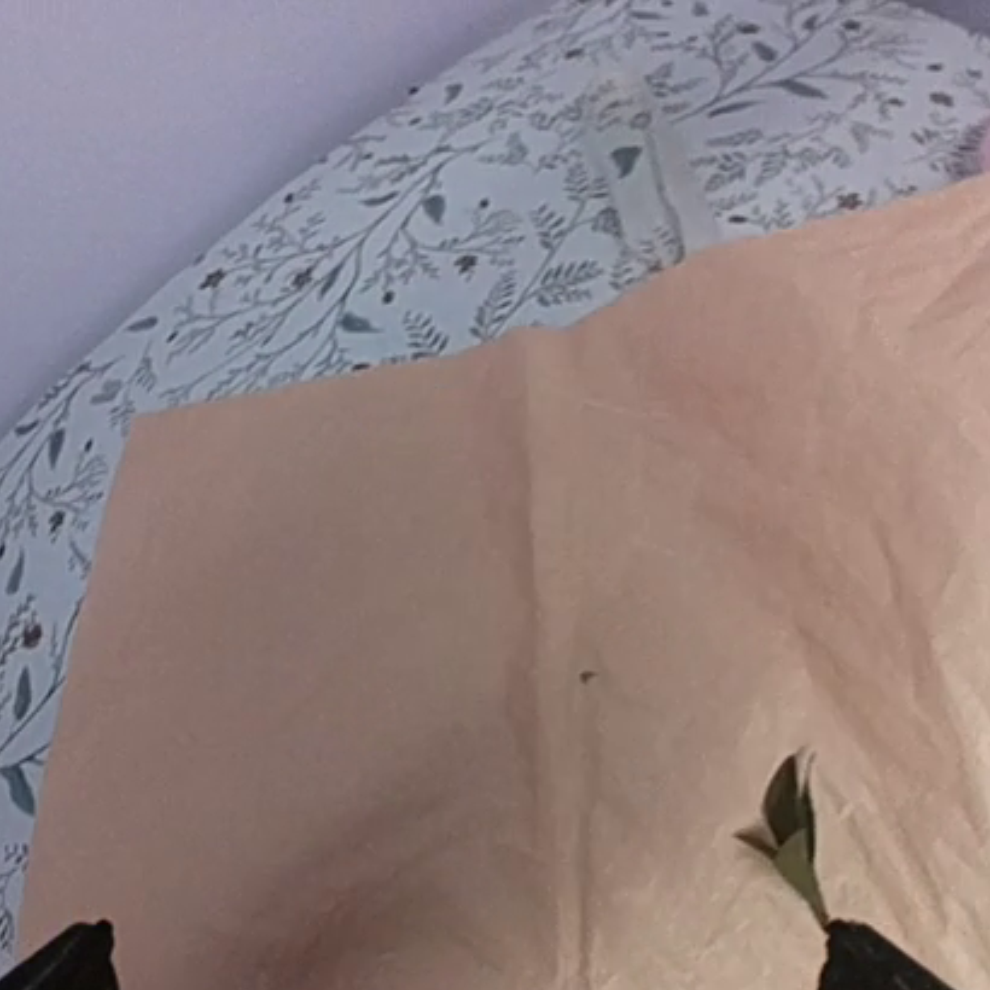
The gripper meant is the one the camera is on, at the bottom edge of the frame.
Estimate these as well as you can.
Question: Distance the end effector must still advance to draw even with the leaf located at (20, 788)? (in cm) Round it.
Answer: 23

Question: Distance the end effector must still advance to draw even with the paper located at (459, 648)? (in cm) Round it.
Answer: 23

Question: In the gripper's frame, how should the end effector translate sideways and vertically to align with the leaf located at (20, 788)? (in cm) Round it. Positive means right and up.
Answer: -23, -18

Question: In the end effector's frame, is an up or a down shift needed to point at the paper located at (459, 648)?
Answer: down

